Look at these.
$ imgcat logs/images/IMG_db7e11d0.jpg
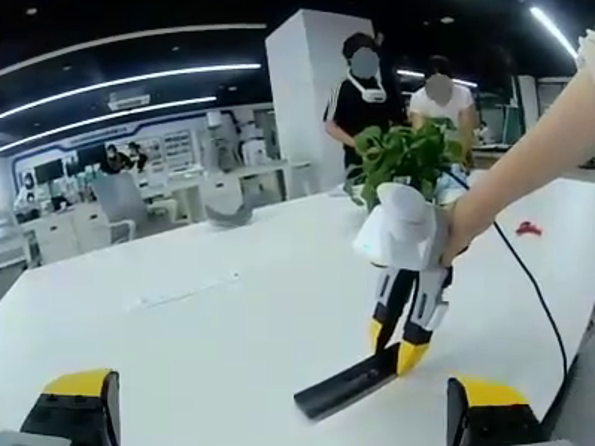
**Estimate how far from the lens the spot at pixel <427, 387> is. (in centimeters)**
28.9

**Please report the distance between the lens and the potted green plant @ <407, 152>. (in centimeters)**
74.8

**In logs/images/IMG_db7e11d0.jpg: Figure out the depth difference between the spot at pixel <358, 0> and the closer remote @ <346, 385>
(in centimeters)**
246.2

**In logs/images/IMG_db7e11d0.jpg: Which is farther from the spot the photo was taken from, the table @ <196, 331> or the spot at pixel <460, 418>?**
table @ <196, 331>

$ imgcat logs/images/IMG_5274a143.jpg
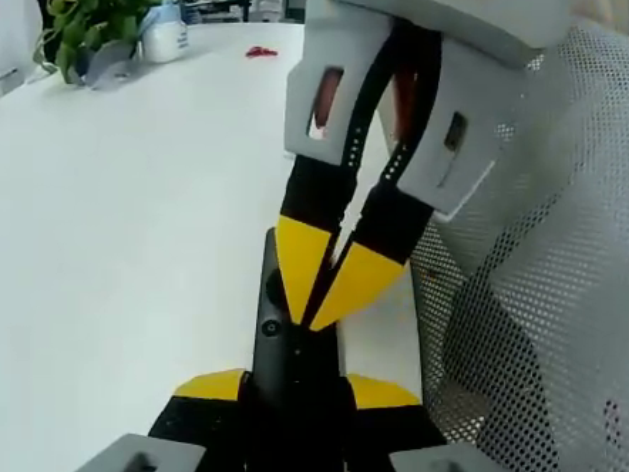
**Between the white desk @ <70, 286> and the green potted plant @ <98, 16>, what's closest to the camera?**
white desk

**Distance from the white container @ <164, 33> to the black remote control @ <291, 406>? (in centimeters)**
66.3

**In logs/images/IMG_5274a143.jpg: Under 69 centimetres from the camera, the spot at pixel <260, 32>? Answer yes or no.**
No

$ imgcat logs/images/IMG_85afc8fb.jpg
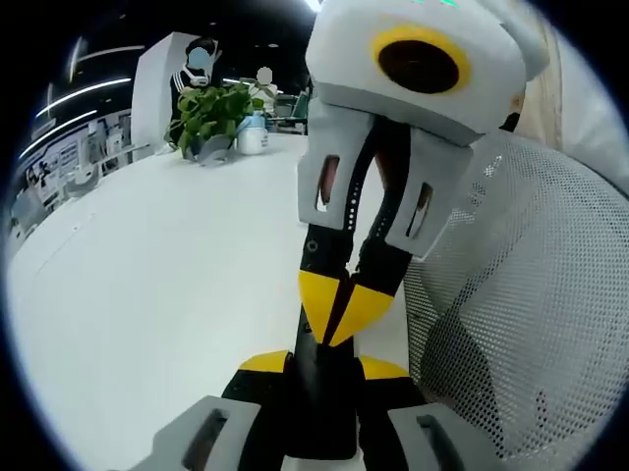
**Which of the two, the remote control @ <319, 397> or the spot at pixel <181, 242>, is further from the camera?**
spot at pixel <181, 242>

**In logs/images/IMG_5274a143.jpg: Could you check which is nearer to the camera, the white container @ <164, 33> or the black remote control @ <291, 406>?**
black remote control

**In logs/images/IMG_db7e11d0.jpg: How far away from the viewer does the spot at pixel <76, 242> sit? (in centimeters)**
215.9

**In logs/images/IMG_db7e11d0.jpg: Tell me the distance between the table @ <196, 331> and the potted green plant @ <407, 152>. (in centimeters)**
63.0

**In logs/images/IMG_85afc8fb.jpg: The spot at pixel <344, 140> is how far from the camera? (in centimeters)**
8.0

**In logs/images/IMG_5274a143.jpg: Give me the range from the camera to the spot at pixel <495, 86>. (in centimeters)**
7.2

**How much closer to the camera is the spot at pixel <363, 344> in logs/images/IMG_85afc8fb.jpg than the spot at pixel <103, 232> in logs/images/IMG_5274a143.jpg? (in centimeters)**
3.4

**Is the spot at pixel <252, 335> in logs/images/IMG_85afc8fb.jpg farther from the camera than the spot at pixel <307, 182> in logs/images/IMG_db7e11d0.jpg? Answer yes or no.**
No

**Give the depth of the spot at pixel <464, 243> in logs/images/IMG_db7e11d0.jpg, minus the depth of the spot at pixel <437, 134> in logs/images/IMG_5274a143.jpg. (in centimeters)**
19.2

